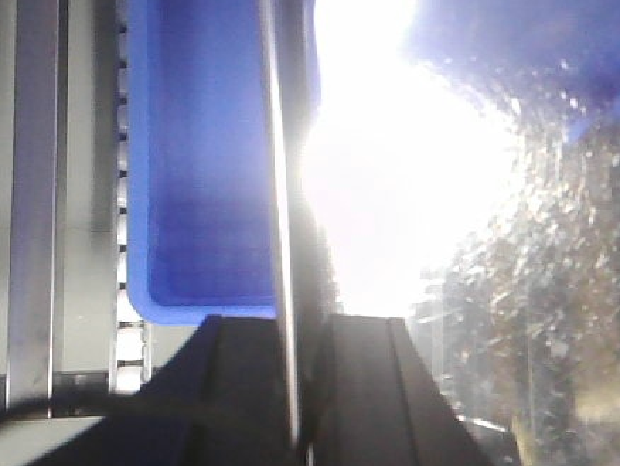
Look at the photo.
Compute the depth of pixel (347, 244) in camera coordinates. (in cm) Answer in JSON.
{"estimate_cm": 13}
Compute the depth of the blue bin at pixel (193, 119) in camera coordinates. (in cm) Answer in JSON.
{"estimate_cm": 68}
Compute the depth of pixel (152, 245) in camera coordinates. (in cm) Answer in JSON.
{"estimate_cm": 56}
